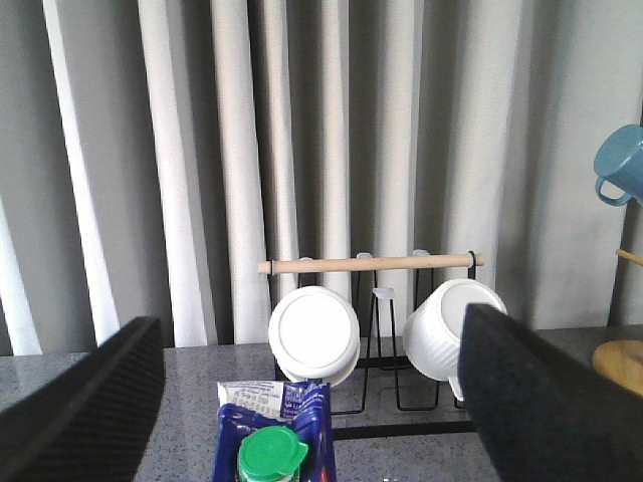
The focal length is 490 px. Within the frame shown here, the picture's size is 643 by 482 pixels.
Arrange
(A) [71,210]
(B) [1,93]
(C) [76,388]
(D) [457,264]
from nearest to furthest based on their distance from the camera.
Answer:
(C) [76,388]
(D) [457,264]
(B) [1,93]
(A) [71,210]

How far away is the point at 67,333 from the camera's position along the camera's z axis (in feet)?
2.323

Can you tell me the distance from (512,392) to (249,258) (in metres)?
0.579

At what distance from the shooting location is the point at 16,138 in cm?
61.7

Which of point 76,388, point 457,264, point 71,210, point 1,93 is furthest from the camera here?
point 71,210

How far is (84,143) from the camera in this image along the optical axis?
0.601 meters

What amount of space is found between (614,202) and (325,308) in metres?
0.368

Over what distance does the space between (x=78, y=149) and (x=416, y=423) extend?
50.2 cm

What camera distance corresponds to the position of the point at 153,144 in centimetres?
65.5

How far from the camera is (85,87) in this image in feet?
1.934

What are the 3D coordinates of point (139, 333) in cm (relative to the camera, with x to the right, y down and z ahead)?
(-3.5, 2.2, 9.5)

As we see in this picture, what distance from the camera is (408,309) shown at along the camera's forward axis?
2.296ft

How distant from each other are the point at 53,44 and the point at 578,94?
25.38 inches

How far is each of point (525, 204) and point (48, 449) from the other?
71.5 centimetres

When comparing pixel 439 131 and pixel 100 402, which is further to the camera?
pixel 439 131

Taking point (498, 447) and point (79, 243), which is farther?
point (79, 243)

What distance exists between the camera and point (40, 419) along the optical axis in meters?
0.069

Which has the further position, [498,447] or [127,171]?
[127,171]

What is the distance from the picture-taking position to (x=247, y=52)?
1.885 ft

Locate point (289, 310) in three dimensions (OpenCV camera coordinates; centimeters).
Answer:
(-3.1, 8.9, 47.5)

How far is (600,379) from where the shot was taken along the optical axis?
77 millimetres

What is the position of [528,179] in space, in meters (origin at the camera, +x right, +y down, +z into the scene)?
(0.288, -0.055, 0.691)

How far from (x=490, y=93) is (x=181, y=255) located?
0.442 metres
